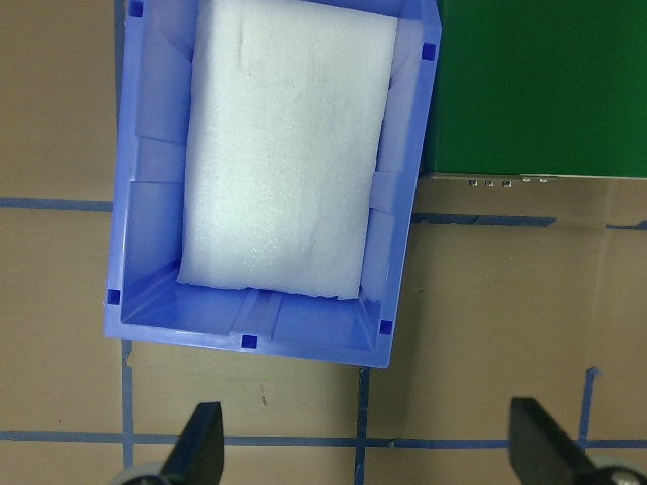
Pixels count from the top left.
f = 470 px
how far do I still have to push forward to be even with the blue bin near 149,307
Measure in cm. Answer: 19.7 cm along the approach axis.
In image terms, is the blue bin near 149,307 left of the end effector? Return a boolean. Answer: True
